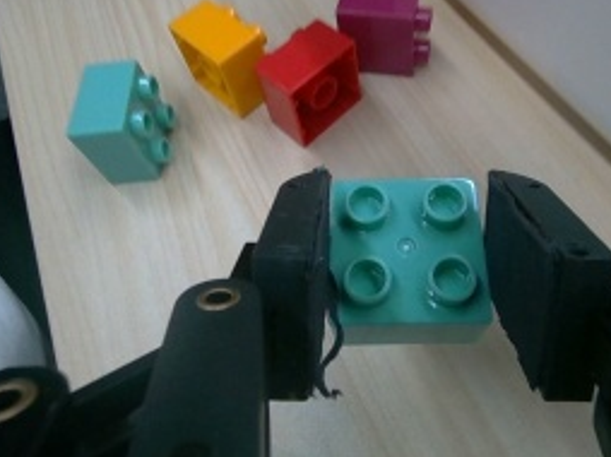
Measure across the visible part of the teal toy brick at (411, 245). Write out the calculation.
Actual size ≈ 3.4 cm
Endpoints: (411, 181), (411, 342)
Size in pixels = 342 − 181 = 161 px
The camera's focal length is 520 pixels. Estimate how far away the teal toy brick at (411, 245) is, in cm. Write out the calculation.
Depth = focal length × actual size ÷ size in pixels = 520 × 3.4 ÷ 161 = 11.0 cm
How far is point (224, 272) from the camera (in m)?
0.17
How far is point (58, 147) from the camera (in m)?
0.20
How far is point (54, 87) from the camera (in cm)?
22.3
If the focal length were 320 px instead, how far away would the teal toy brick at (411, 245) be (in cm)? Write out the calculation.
Depth = focal length × actual size ÷ size in pixels = 320 × 3.4 ÷ 161 = 6.8 cm
